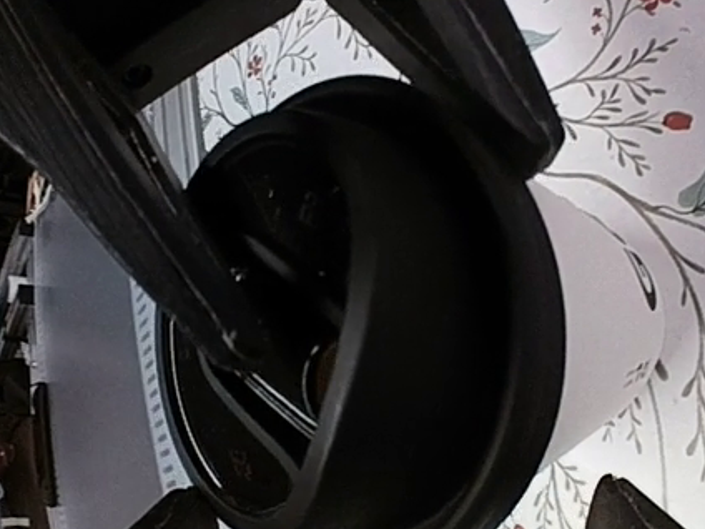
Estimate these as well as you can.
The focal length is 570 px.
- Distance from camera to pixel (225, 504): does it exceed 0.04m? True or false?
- true
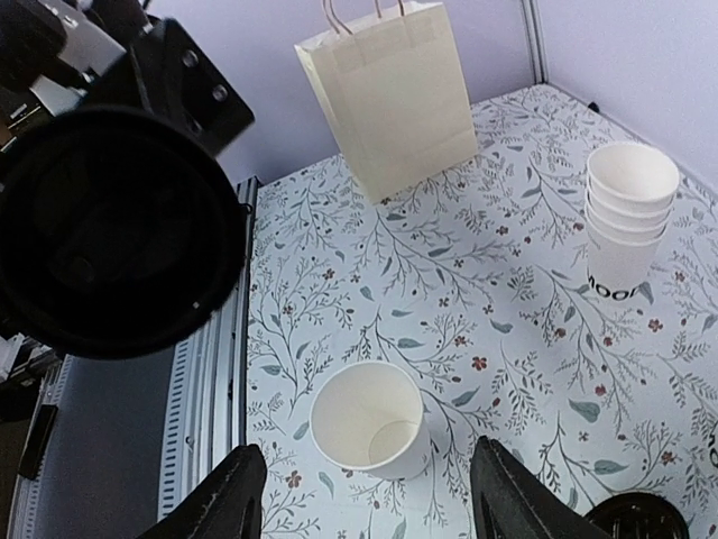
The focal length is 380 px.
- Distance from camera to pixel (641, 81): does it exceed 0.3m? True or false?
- true
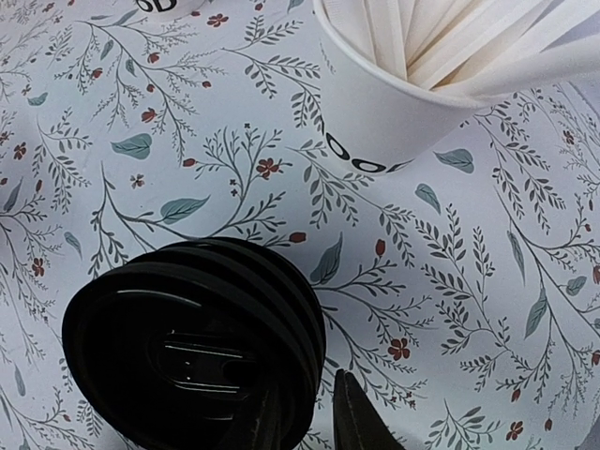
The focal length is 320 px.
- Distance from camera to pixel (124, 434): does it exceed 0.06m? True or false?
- true
